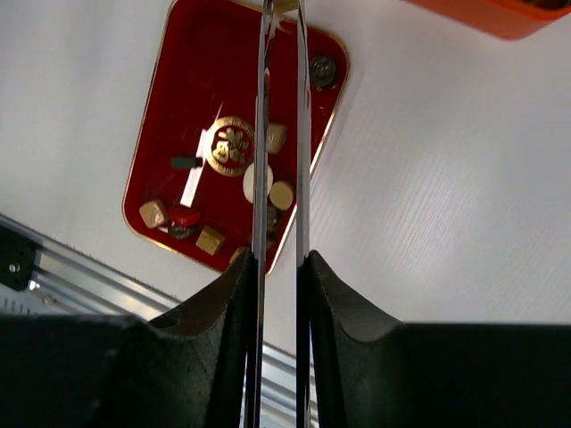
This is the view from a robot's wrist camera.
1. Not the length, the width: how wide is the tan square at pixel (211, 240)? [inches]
It measures about 0.9 inches.
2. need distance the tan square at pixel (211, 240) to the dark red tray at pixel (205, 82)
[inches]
Approximately 5.9 inches.
